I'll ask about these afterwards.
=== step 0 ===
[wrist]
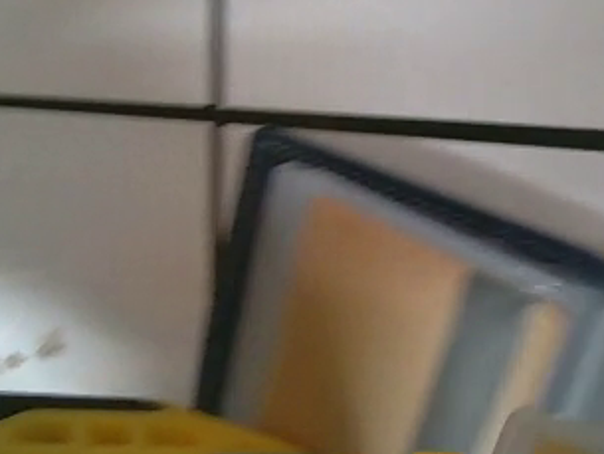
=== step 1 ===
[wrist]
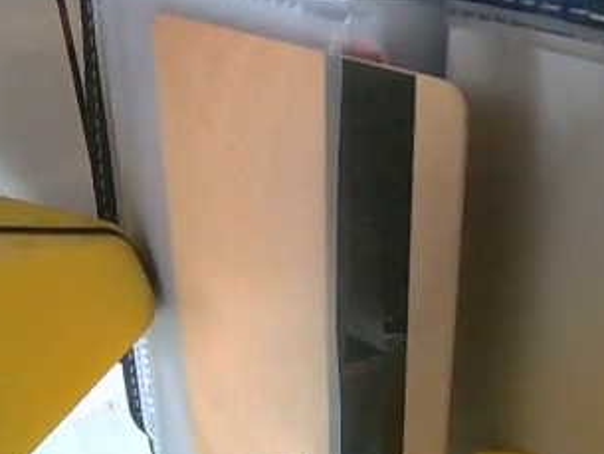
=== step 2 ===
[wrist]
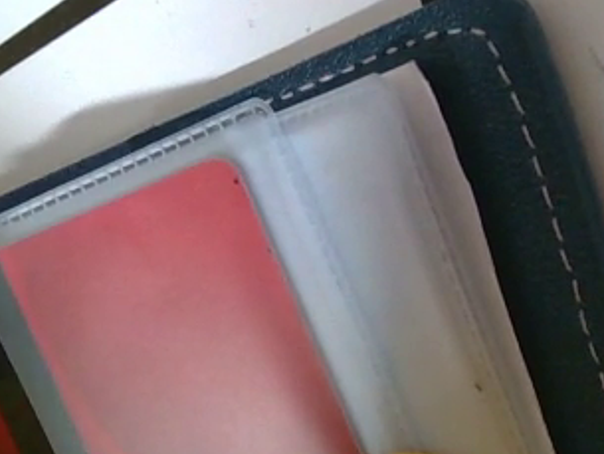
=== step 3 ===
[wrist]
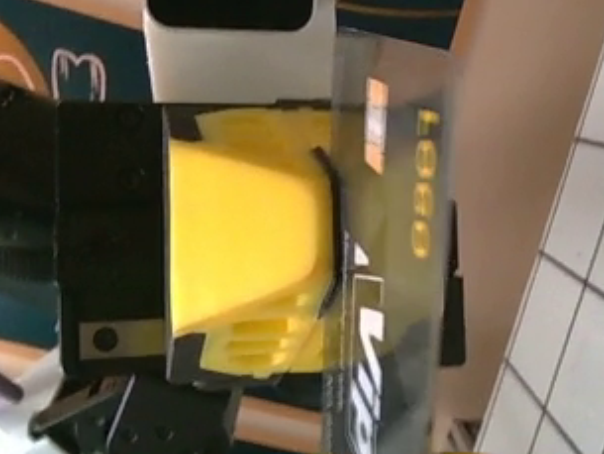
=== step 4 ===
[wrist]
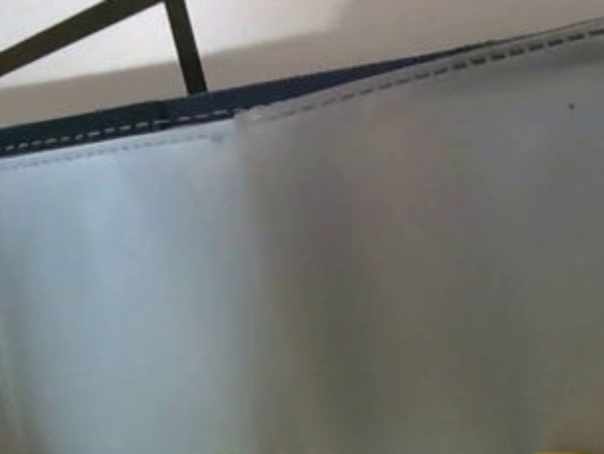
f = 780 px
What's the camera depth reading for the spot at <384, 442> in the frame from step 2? I'd say 9.3cm.
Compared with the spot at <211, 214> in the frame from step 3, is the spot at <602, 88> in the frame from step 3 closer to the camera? no
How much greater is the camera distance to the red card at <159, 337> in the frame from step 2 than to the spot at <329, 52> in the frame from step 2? 2.5cm farther.
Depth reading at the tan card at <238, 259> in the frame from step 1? Its depth is about 10.3cm.
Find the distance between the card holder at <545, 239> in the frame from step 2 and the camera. Estimated at 7.1cm.
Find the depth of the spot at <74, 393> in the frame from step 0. I'd say 23.2cm.
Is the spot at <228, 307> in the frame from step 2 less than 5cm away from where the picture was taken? no
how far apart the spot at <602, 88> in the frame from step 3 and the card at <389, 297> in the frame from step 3 I'd say 58.3cm.
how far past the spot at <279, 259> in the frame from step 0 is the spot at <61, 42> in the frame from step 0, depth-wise Approximately 3.8cm.
